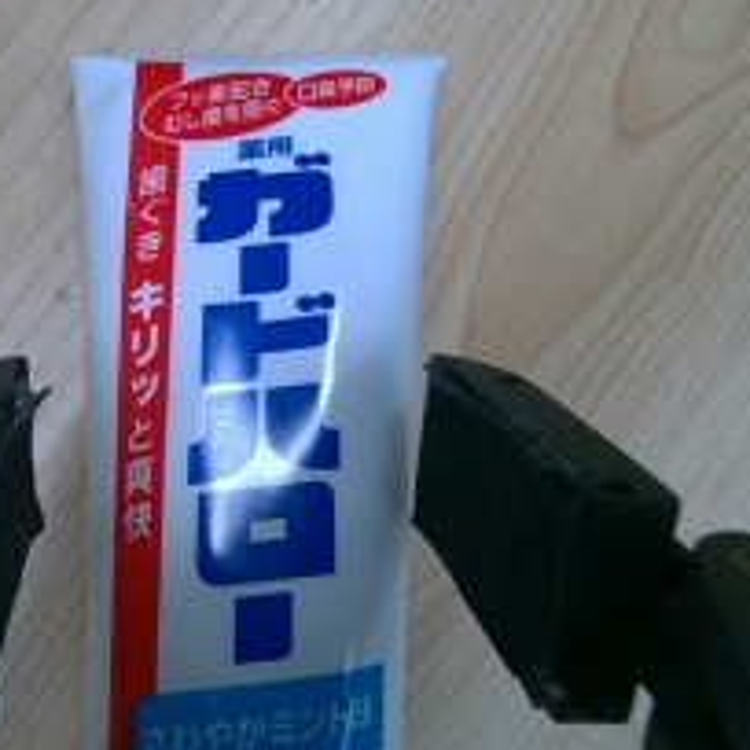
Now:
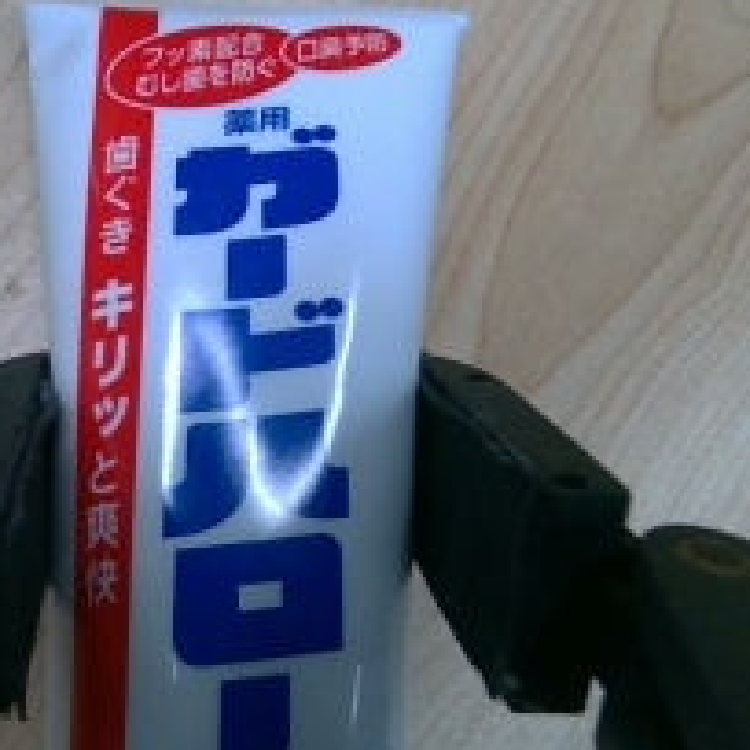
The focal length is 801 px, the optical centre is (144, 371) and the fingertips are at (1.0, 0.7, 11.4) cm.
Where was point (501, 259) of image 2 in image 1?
[484, 263]
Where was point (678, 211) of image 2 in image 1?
[642, 220]
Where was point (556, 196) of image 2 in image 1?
[532, 209]
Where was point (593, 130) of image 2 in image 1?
[563, 152]
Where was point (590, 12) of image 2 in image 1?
[558, 52]
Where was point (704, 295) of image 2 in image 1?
[668, 293]
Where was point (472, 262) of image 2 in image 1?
[458, 267]
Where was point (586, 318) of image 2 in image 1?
[561, 314]
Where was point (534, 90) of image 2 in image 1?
[510, 119]
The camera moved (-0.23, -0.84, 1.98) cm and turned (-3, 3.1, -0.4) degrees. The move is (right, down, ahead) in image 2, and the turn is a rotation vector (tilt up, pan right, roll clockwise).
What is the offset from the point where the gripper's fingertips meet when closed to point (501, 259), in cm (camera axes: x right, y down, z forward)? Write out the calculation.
In image 1: (484, 263)
Lens distortion: small
Without the rotation = (484, 263) rotated by (3, -3.1, 0.4) degrees = (437, 225)
Shift in x = 437 - 501 = -64 px
Pixels from centre = 437 - 144 = 293 px
Depth = (focal length × move right - pixels from centre × move ahead) / shift = (801 × (-0.23) - 293 × 1.98) / (-64) = (-184.23 - 580.14) / (-64) = -764.37 / (-64) = 11.9 cm
Right of the camera = (x - centre x) × depth / focal length = (501 - 144) × 11.9 / 801 = 5.3 cm
Down from the camera = (y - centre y) × depth / focal length = (259 - 371) × 11.9 / 801 = -1.7 cm
Offset = (right, down, depth) - fingertips = (5.3, -1.7, 11.9) - (1.0, 0.7, 11.4) = (4.3, -2.4, 0.5) cm
If I closed now, would that point be between the fingertips? no
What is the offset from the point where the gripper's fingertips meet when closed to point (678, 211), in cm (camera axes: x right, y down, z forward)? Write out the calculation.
In image 1: (642, 220)
Lens distortion: small
Without the rotation = (642, 220) rotated by (3, -3.1, 0.4) degrees = (590, 185)
Shift in x = 590 - 678 = -88 px
Pixels from centre = 590 - 144 = 446 px
Depth = (focal length × move right - pixels from centre × move ahead) / shift = (801 × (-0.23) - 446 × 1.98) / (-88) = (-184.23 - 883.08) / (-88) = -1067.31 / (-88) = 12.1 cm
Right of the camera = (x - centre x) × depth / focal length = (678 - 144) × 12.1 / 801 = 8.1 cm
Down from the camera = (y - centre y) × depth / focal length = (211 - 371) × 12.1 / 801 = -2.4 cm
Offset = (right, down, depth) - fingertips = (8.1, -2.4, 12.1) - (1.0, 0.7, 11.4) = (7.1, -3.1, 0.7) cm
If I closed now, would that point be between the fingertips? no
